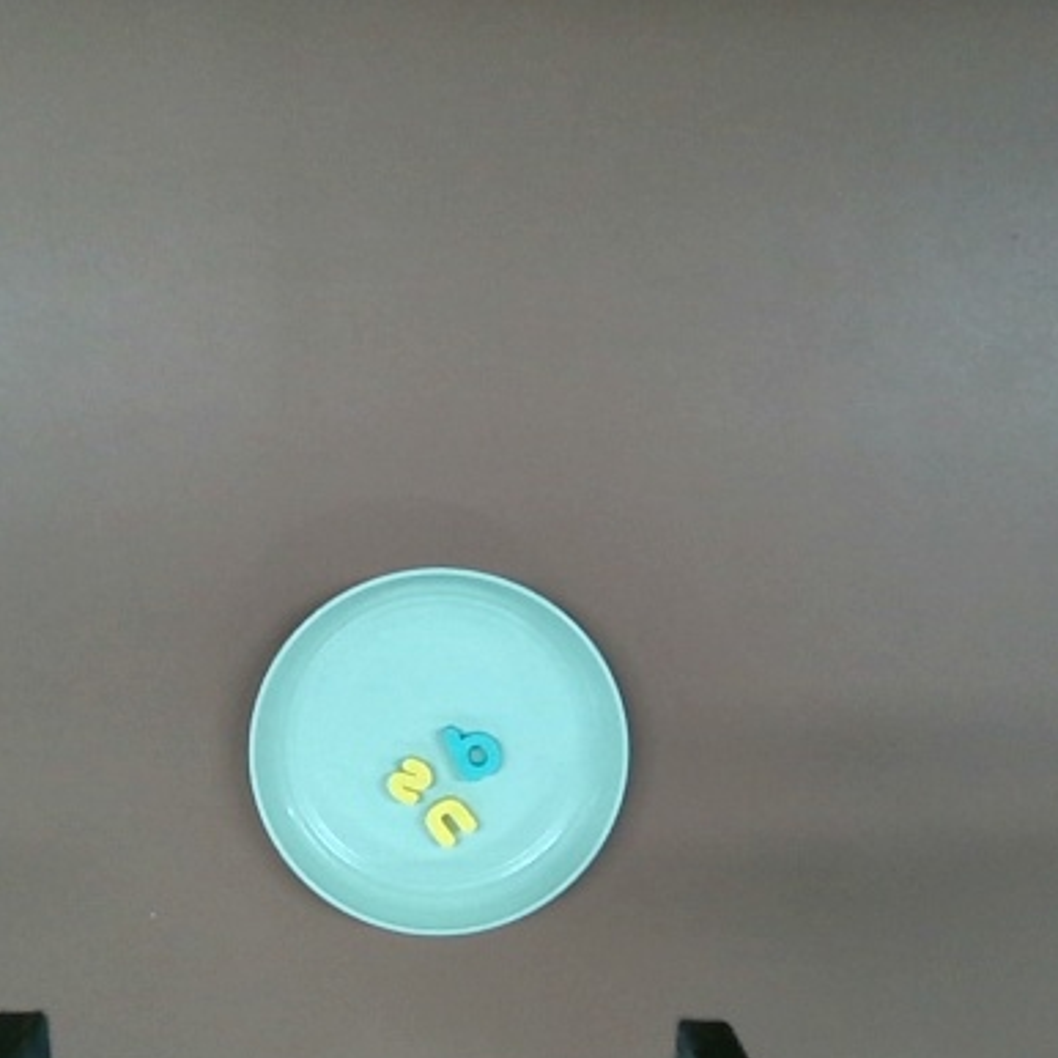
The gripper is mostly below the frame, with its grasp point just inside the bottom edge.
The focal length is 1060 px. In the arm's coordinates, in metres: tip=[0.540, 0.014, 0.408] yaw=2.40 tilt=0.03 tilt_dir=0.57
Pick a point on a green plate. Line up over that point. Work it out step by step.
Green plate: at (385, 683)
Where the gripper would land: (420, 661)
Error right in the picture ≈ -0.019 m
Error up in the picture ≈ -0.012 m
Picture right, in the arm's axes = (cos(yaw), sin(yaw)) = (cos(2.40), sin(2.40)) = (-0.737, 0.675)
Picture up, in the arm's axes = (-sin(yaw), cos(yaw)) = (-0.675, -0.737)
Move = error right × picture right + error up × picture up = -0.019 × (-0.737, 0.675) + (-0.012) × (-0.675, -0.737) = (0.022, -0.004) m
Goal = tip + move = (0.540, 0.014) + (0.022, -0.004) = (0.562, 0.010) m
Length of the move = √(0.022² + (-0.004)²) = 0.022 m
Lined up before the move (within 0.02 m)? 0.022 ≥ 0.02, so no
